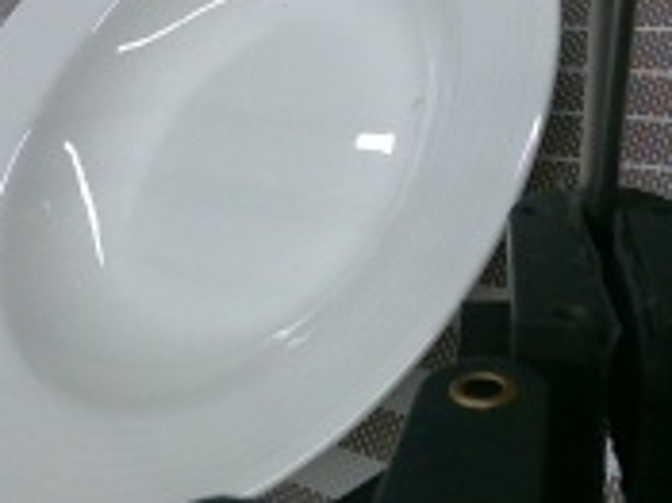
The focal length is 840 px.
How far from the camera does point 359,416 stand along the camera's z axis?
161 mm

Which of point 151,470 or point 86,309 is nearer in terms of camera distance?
point 151,470

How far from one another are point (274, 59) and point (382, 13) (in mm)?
40

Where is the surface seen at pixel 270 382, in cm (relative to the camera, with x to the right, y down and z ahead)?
(-1.3, 2.8, 18.9)

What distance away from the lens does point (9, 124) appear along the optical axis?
0.938 ft

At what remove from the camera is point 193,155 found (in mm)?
265

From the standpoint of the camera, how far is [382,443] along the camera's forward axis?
0.649ft

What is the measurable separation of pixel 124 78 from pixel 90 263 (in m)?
0.063

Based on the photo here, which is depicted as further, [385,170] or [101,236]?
[101,236]

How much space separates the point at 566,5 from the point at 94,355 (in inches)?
6.19

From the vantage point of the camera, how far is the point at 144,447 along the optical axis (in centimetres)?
20.1

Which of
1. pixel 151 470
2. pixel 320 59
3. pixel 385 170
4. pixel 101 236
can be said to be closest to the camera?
pixel 151 470

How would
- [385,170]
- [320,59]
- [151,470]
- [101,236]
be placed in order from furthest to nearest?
[101,236]
[320,59]
[385,170]
[151,470]

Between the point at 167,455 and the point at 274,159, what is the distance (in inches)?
3.46

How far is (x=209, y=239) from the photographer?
0.247 m

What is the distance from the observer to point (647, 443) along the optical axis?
72 millimetres

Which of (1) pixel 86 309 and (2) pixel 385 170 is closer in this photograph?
(2) pixel 385 170

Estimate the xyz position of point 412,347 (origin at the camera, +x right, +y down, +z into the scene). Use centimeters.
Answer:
(1.5, 1.8, 16.0)

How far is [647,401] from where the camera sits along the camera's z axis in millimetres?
71

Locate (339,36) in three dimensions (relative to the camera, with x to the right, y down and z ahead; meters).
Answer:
(0.002, -0.063, 0.247)

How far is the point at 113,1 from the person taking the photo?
285 mm

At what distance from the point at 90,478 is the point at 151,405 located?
21 millimetres

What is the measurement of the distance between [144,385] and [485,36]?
4.77 inches
